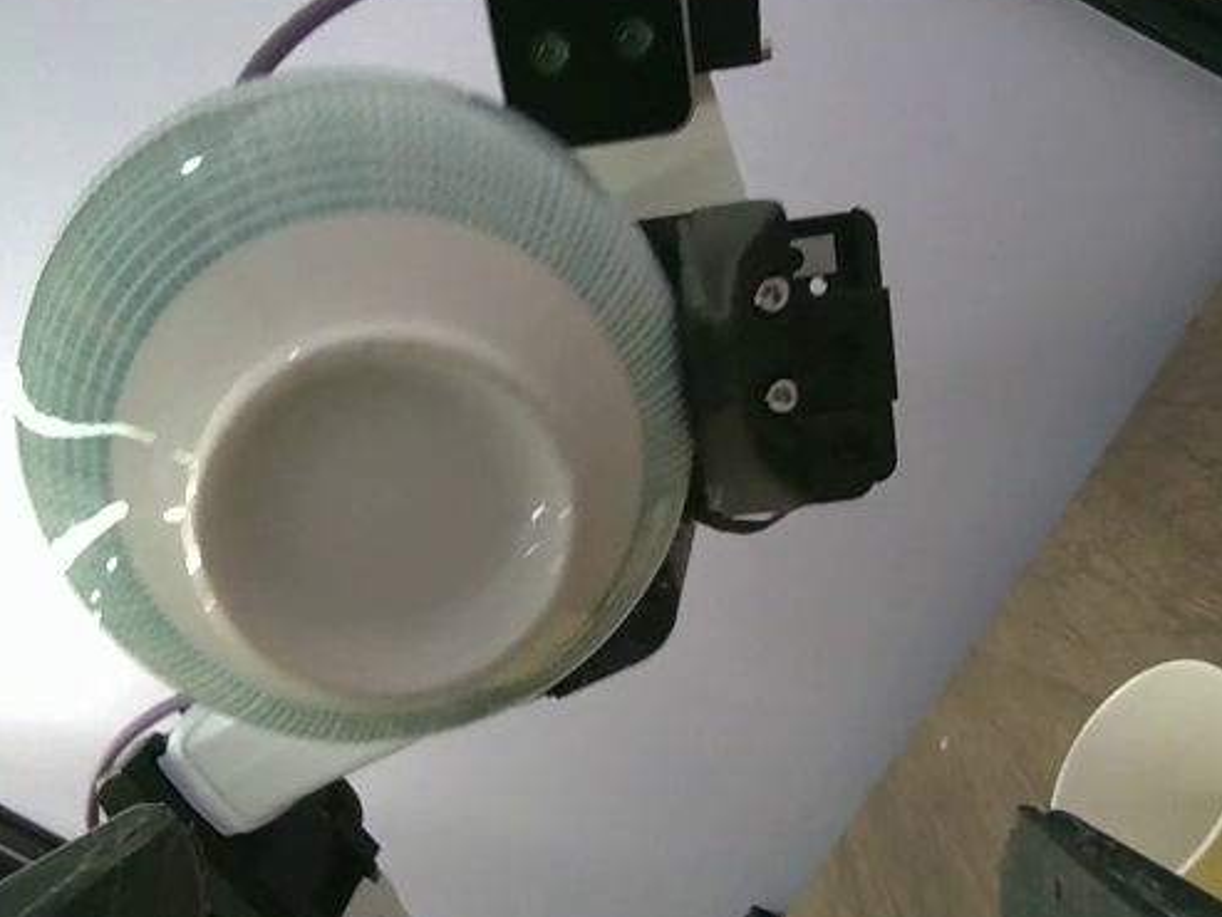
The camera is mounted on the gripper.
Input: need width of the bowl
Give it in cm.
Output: 9.5
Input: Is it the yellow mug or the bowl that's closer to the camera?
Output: bowl
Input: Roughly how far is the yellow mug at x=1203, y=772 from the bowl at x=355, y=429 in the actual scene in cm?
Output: 31.7
